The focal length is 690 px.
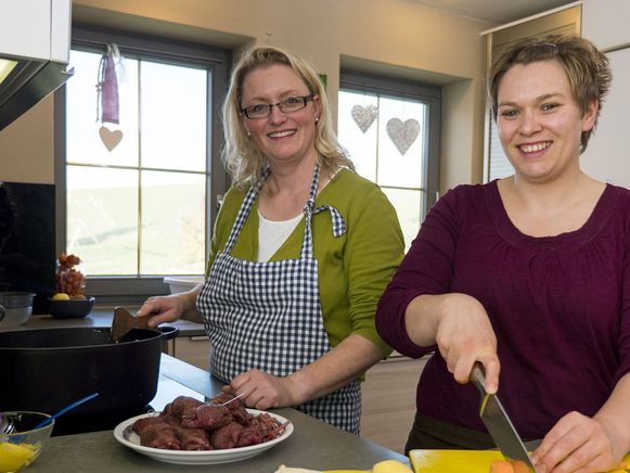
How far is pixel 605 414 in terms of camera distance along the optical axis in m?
0.89

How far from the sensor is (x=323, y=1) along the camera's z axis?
3.35 m

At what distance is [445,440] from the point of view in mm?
1231

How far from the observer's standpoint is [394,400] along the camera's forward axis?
3.29 metres

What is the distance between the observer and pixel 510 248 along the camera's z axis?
120cm

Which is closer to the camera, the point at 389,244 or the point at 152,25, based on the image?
the point at 389,244

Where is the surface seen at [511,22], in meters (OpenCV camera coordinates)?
(1.10, -1.20, 3.85)

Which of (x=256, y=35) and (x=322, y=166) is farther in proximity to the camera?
(x=256, y=35)

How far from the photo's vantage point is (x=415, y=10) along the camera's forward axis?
365 cm

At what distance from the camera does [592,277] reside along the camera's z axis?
111cm

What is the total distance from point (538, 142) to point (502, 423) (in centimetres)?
55

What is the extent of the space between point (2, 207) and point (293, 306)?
63.5 inches

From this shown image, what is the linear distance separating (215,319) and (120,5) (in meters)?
1.87

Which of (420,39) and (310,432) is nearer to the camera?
(310,432)

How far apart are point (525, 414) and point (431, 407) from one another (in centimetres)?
19

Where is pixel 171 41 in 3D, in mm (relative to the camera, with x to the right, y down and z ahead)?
(-661, -901, 3242)

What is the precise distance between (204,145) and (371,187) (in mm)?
2106

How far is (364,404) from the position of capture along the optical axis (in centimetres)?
321

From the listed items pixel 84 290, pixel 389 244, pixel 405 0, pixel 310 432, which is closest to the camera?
pixel 310 432

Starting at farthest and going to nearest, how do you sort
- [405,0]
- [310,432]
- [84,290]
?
[405,0] → [84,290] → [310,432]

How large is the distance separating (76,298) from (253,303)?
134cm

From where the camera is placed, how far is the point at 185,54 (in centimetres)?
328

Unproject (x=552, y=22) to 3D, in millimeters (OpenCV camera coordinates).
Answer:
(1169, -1054, 3372)
